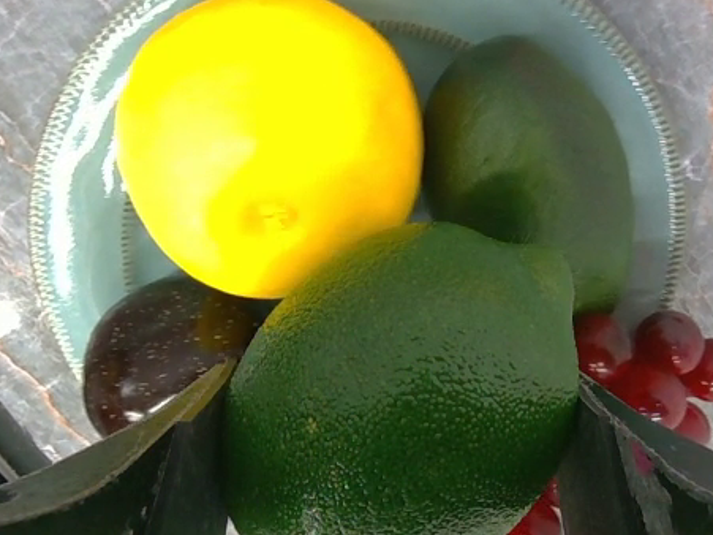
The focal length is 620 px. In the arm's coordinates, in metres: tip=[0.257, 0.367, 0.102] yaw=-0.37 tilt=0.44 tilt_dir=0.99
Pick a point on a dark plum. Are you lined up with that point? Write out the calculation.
Dark plum: pixel (157, 360)
Spot straight below the gripper: (397, 376)
Gap right in the picture ≈ -0.066 m
Gap up in the picture ≈ -0.010 m, after correcting for the viewing angle (in raw pixels, the point is above the landing spot)
Picture right, in the arm's axes = (cos(yaw), sin(yaw)) = (cos(-0.37), sin(-0.37)) = (0.932, -0.362)
Picture up, in the arm's axes = (-sin(yaw), cos(yaw)) = (0.362, 0.932)
Move = gap right · picture right + gap up · picture up = -0.066 · (0.932, -0.362) + (-0.010) · (0.362, 0.932) = (-0.065, 0.015) m
New position = tip + move = (0.257, 0.367) + (-0.065, 0.015) = (0.192, 0.382) m
Length of the move = √((-0.065)² + 0.015²) = 0.067 m
Lined up (within 0.02 m)? 0.067 ≥ 0.02, so no
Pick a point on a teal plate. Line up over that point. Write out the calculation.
Teal plate: pixel (62, 193)
Spot straight below the gripper: (397, 376)
Gap right in the picture ≈ -0.098 m
Gap up in the picture ≈ 0.029 m
Picture right, in the arm's axes = (cos(yaw), sin(yaw)) = (cos(-0.37), sin(-0.37)) = (0.932, -0.362)
Picture up, in the arm's axes = (-sin(yaw), cos(yaw)) = (0.362, 0.932)
Move = gap right · picture right + gap up · picture up = -0.098 · (0.932, -0.362) + 0.029 · (0.362, 0.932) = (-0.081, 0.063) m
New position = tip + move = (0.257, 0.367) + (-0.081, 0.063) = (0.176, 0.430) m
Length of the move = √((-0.081)² + 0.063²) = 0.103 m
Lined up before moving (within 0.02 m)? 0.103 ≥ 0.02, so no
